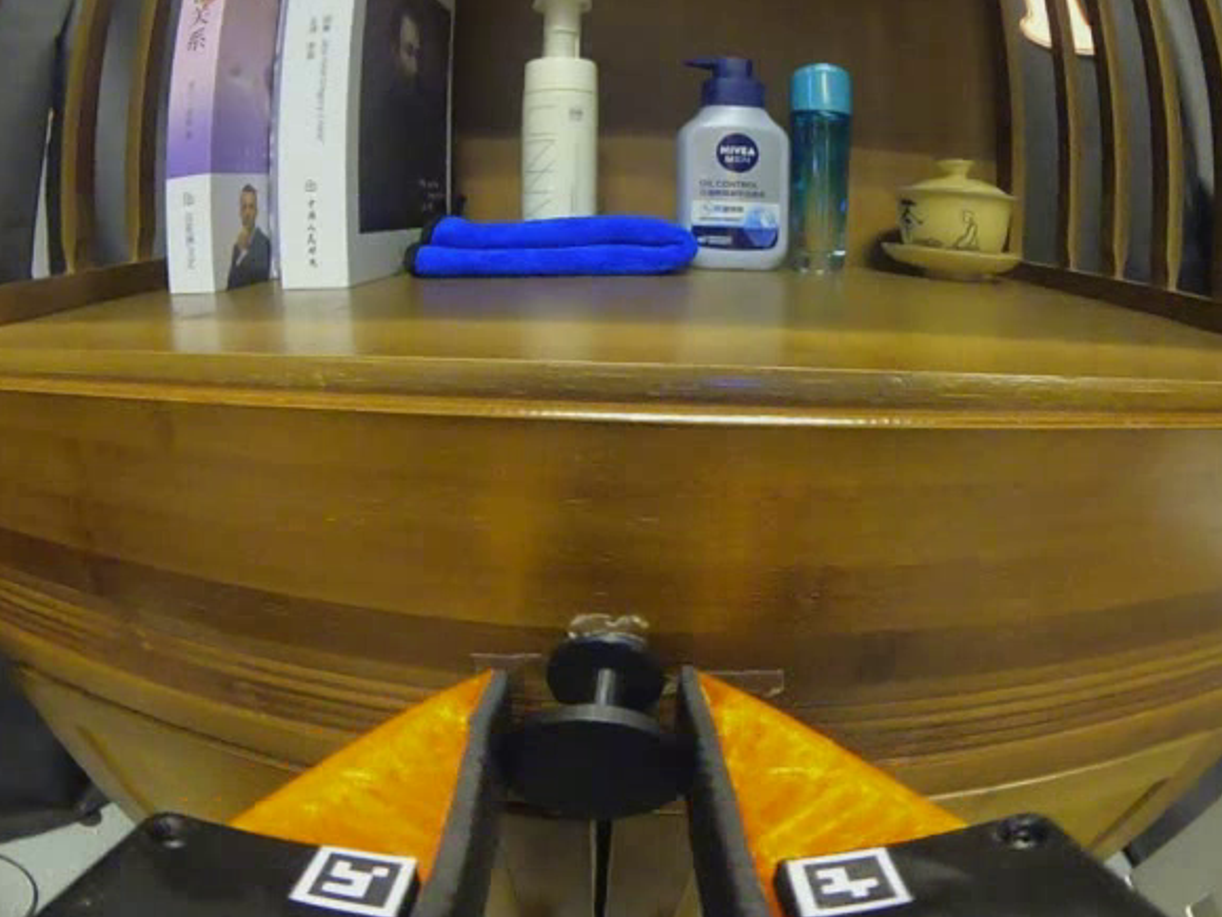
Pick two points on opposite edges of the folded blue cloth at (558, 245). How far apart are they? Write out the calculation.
Real size: about 13.4 cm
Edges: (415, 247), (698, 244)
Apparent size = sqrt((698 - 415)^2 + (247 - 244)^2) = 283 px
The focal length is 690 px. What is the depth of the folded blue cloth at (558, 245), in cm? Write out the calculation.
Distance = focal length * real size / apparent size = 690 * 13.4 / 283 = 32.7 cm
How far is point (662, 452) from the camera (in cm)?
12.9
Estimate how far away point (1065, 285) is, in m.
0.353
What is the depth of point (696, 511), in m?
0.131
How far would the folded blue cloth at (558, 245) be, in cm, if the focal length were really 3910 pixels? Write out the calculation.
Distance = focal length * real size / apparent size = 3910 * 13.4 / 283 = 185.1 cm
